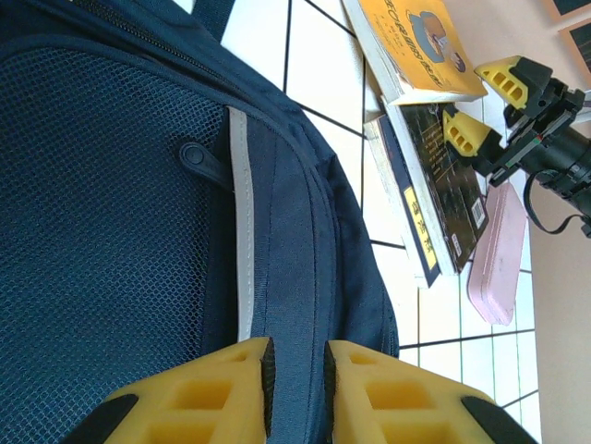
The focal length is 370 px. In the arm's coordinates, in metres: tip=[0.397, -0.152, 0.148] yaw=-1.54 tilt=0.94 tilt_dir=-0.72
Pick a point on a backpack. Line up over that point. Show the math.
Backpack: at (181, 221)
Spot straight below the gripper: (171, 331)
Error right in the picture ≈ 0.001 m
Error up in the picture ≈ 0.046 m
Picture right, in the arm's axes = (cos(yaw), sin(yaw)) = (cos(-1.54), sin(-1.54)) = (0.031, -1.000)
Picture up, in the arm's axes = (-sin(yaw), cos(yaw)) = (1.000, 0.031)
Move = error right · picture right + error up · picture up = 0.001 · (0.031, -1.000) + 0.046 · (1.000, 0.031) = (0.046, 0.000) m
Goal = tip + move = (0.397, -0.152) + (0.046, 0.000) = (0.443, -0.152) m
Length of the move = √(0.046² + 0.000²) = 0.046 m
Lined up before moving (within 0.02 m)? 0.046 ≥ 0.02, so no
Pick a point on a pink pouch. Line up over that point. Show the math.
Pink pouch: at (493, 277)
Spot straight below the gripper: (171, 331)
Error right in the picture ≈ 0.437 m
Error up in the picture ≈ 0.030 m
Picture right, in the arm's axes = (cos(yaw), sin(yaw)) = (cos(-1.54), sin(-1.54)) = (0.031, -1.000)
Picture up, in the arm's axes = (-sin(yaw), cos(yaw)) = (1.000, 0.031)
Move = error right · picture right + error up · picture up = 0.437 · (0.031, -1.000) + 0.030 · (1.000, 0.031) = (0.044, -0.436) m
Goal = tip + move = (0.397, -0.152) + (0.044, -0.436) = (0.441, -0.588) m
Length of the move = √(0.044² + (-0.436)²) = 0.438 m
Lined up before moving (within 0.02 m)? 0.438 ≥ 0.02, so no
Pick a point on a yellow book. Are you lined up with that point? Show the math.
Yellow book: at (409, 41)
Spot straight below the gripper: (171, 331)
Error right in the picture ≈ 0.245 m
Error up in the picture ≈ 0.265 m
Picture right, in the arm's axes = (cos(yaw), sin(yaw)) = (cos(-1.54), sin(-1.54)) = (0.031, -1.000)
Picture up, in the arm's axes = (-sin(yaw), cos(yaw)) = (1.000, 0.031)
Move = error right · picture right + error up · picture up = 0.245 · (0.031, -1.000) + 0.265 · (1.000, 0.031) = (0.273, -0.237) m
Goal = tip + move = (0.397, -0.152) + (0.273, -0.237) = (0.670, -0.389) m
Length of the move = √(0.273² + (-0.237)²) = 0.362 m
Lined up (within 0.02 m)? 0.362 ≥ 0.02, so no
